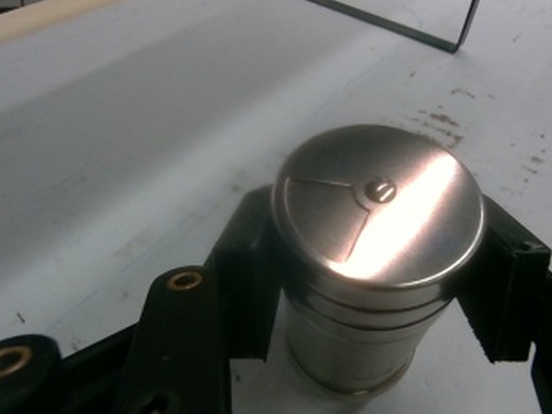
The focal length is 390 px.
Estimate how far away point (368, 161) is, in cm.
6.8
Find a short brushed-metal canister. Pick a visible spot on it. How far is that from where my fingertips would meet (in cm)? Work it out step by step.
Where the fingertips would meet: pixel (358, 227), depth: about 11.4 cm
Short brushed-metal canister: pixel (379, 211), depth: about 6.3 cm
Forward = object depth - fingertip depth = 6.3 - 11.4 = -5.1 cm
Right of the fingertips: about -0.1 cm
Down from the fingertips: about -0.6 cm
Distance = sqrt(forward^2 + right^2 + down^2) = sqrt((-5.1)^2 + (-0.1)^2 + (-0.6)^2) = 5.1 cm
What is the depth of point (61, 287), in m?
0.146
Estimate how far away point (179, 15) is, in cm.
28.9
